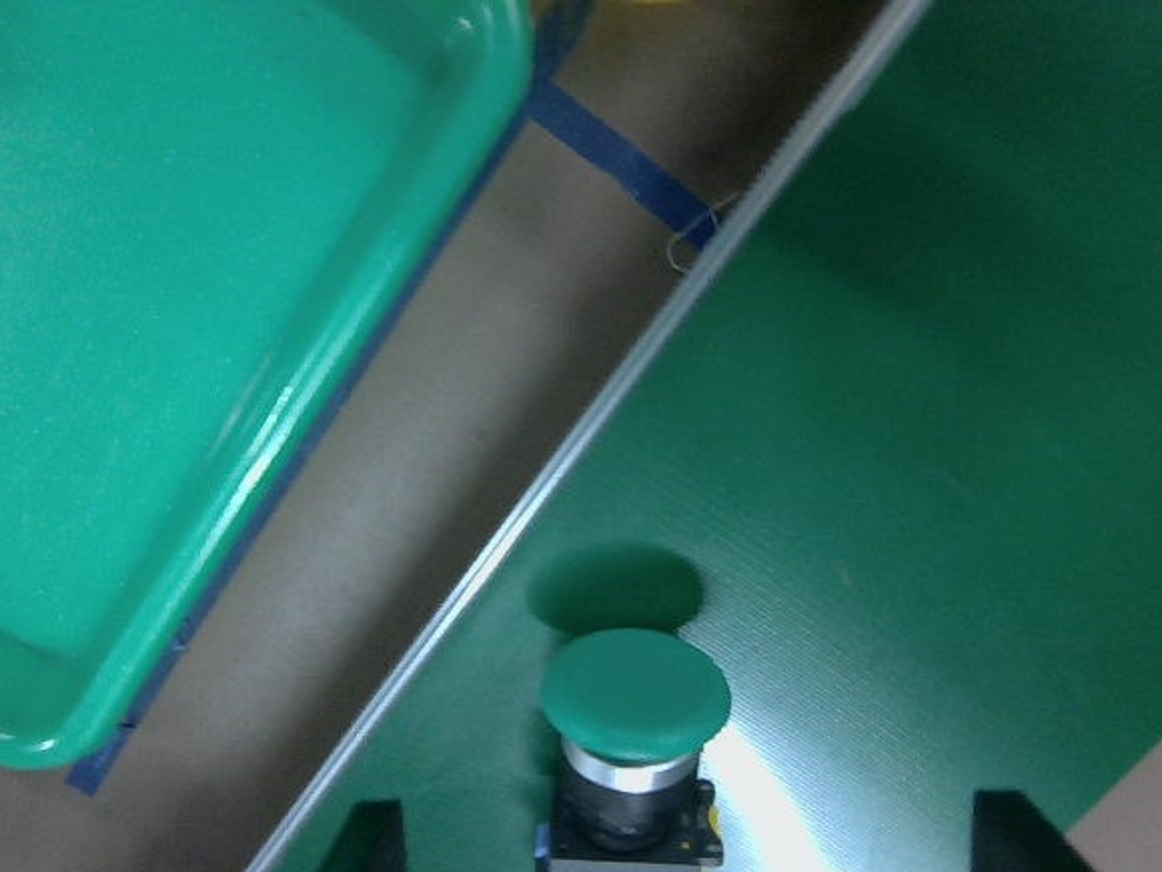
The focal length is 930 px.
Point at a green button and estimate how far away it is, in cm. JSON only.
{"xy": [638, 696], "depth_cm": 19.1}
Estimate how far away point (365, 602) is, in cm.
27.5
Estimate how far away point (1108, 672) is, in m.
0.211
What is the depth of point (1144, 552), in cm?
20.3
